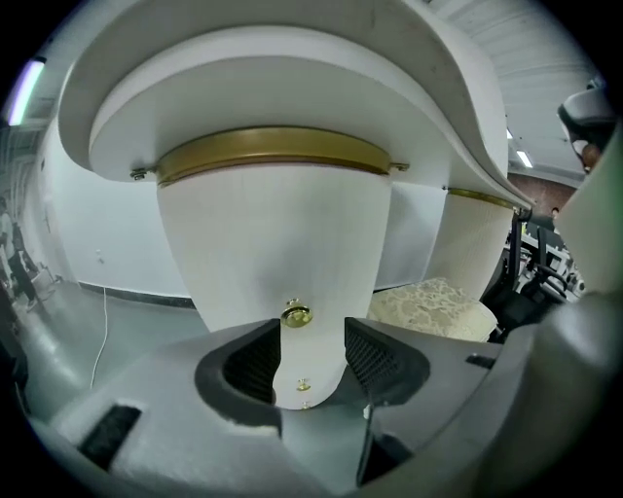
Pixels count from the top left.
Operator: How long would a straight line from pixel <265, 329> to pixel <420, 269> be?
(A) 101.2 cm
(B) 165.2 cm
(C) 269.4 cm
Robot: A
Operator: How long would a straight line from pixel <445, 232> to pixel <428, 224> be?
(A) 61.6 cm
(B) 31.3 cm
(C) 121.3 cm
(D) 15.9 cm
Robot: D
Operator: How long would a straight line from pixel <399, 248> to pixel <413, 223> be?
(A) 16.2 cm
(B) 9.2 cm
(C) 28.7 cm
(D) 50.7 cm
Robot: A
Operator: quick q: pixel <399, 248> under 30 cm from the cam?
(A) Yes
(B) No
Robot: B
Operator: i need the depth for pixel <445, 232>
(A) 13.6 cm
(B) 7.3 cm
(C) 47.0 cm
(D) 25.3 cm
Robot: C
